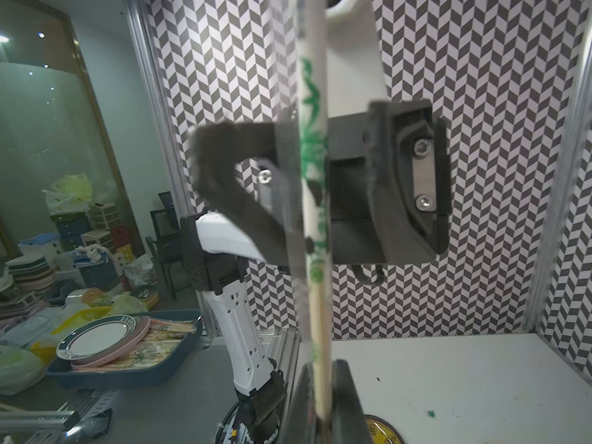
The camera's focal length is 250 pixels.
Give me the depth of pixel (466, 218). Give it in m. Approx. 0.639 m.
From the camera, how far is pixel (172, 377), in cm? Approx. 67.8 cm.
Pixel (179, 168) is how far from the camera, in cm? Approx. 69.4 cm.
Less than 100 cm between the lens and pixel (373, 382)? Yes.
